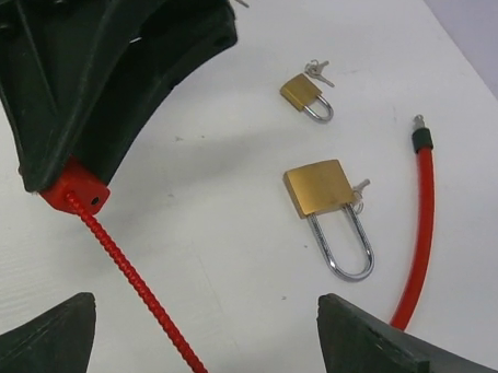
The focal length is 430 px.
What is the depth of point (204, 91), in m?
0.426
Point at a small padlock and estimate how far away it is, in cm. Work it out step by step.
Pixel: (299, 91)
Opposite edges: (289, 81), (329, 120)
Apparent size = sqrt((329 - 289)^2 + (120 - 81)^2) = 56 px
Physical size ≈ 5.8 cm
Distance = focal length * physical size / apparent size = 430 * 5.8 / 56 = 44.5 cm
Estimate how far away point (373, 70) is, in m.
0.505
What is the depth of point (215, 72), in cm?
43.9
